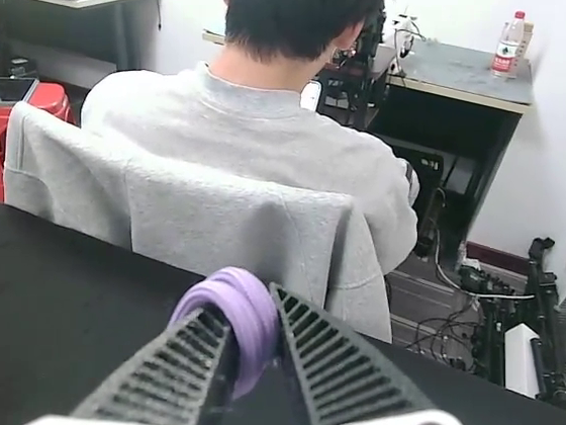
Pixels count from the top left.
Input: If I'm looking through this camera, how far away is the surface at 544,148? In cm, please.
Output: 157.2
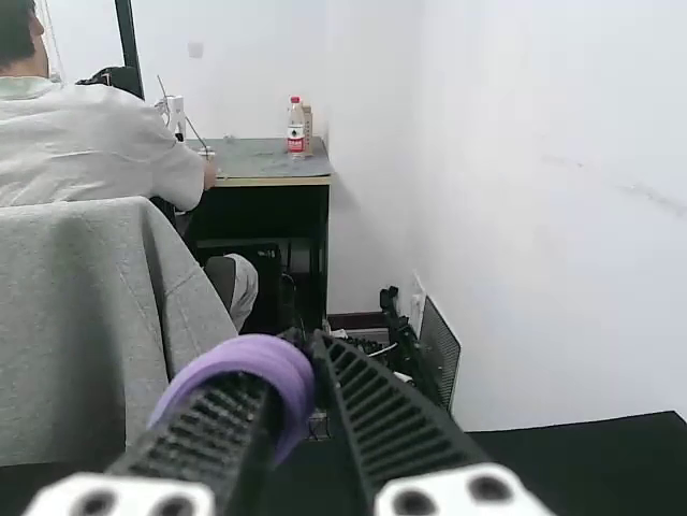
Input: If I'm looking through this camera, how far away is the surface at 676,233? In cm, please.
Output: 55.5
